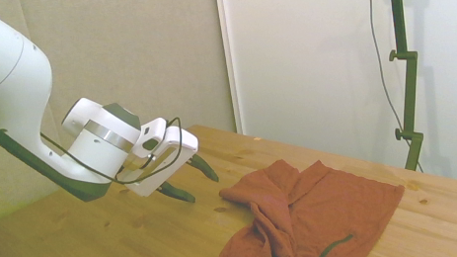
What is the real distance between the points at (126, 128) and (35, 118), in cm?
17.1
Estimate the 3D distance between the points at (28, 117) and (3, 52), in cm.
10.4
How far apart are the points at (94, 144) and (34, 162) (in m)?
0.107
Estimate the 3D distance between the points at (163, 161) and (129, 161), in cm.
7.2
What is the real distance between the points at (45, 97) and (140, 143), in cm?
26.8
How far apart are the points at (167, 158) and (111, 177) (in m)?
0.156
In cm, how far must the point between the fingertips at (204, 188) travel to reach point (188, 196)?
4.4
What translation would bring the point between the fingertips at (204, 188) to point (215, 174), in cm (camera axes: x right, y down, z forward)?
2.7, -3.7, -1.7
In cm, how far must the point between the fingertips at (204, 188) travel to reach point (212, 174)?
5.3
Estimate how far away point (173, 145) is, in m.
0.823
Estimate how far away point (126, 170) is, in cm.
87.1
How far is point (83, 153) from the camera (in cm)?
68.0
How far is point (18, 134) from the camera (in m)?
0.556
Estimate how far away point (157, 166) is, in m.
0.852
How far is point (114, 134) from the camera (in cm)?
69.6
